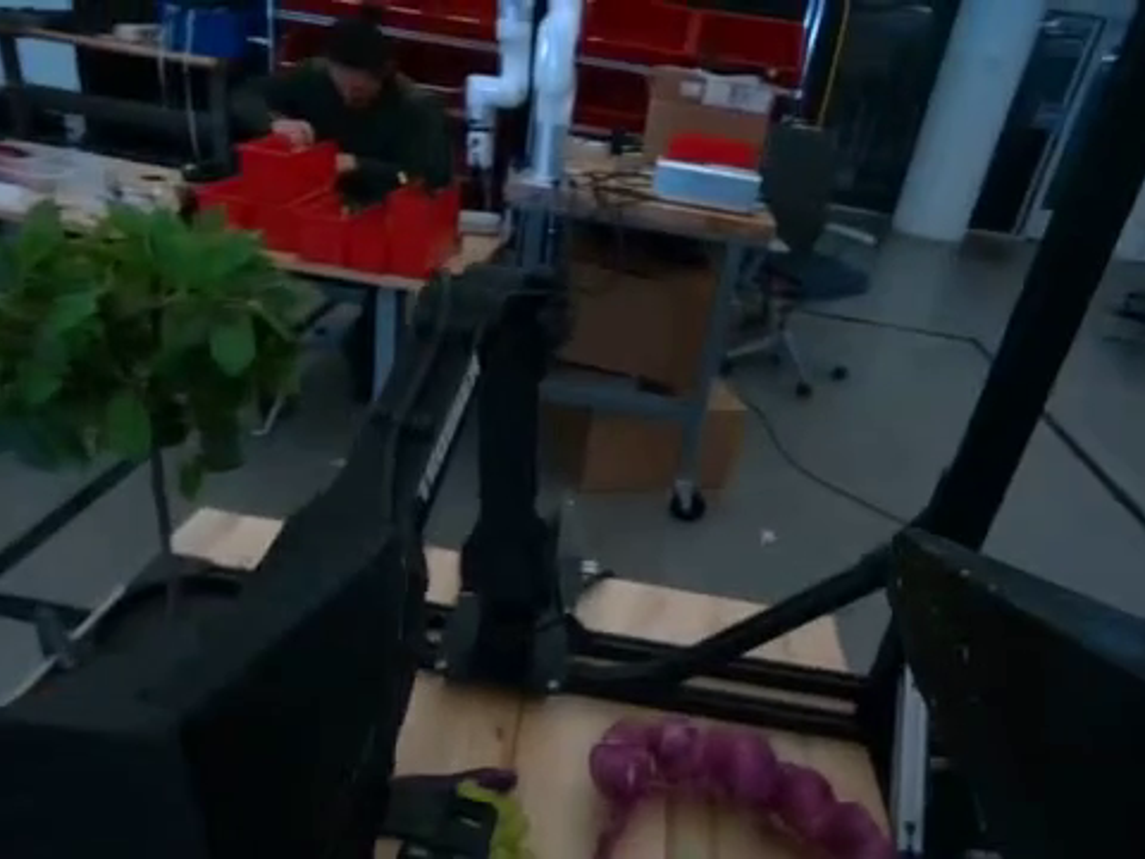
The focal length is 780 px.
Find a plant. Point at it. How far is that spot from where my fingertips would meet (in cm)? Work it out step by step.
Where the fingertips would meet: at (663, 571), depth ≈ 11.0 cm
Plant: at (87, 335), depth ≈ 44.1 cm
Ahead = object depth - fingertip depth = 44.1 - 11.0 = 33.1 cm
Right of the fingertips ≈ -30.1 cm
Down from the fingertips ≈ -7.7 cm
Total distance = √(ahead² + right² + down²) = √(33.1² + (-30.1)² + (-7.7)²) = 45.4 cm
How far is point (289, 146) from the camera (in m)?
2.074
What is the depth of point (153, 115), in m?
3.665
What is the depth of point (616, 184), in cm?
218.8
